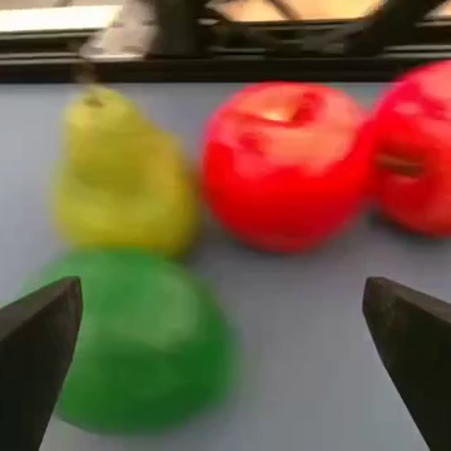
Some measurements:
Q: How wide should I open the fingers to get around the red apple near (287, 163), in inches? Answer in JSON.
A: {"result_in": 2.8}
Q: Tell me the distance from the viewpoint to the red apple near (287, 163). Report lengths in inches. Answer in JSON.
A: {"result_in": 6.3}
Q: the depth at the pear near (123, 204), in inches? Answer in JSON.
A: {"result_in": 6.8}
